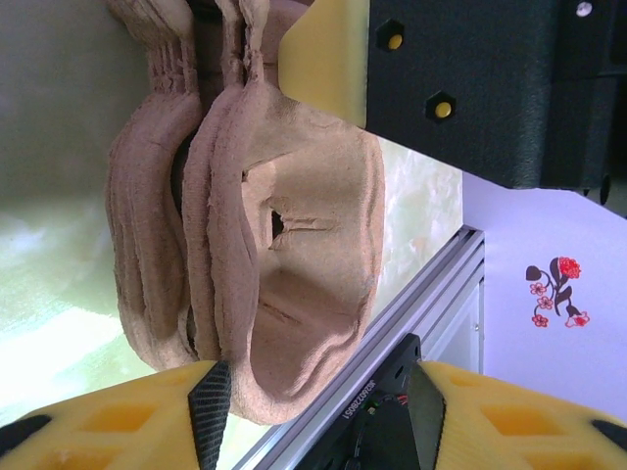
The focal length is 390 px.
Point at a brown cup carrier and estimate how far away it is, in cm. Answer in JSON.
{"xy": [281, 225], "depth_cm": 18.3}
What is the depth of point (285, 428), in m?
0.266
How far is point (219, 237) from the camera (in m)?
0.092
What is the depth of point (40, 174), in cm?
13.1
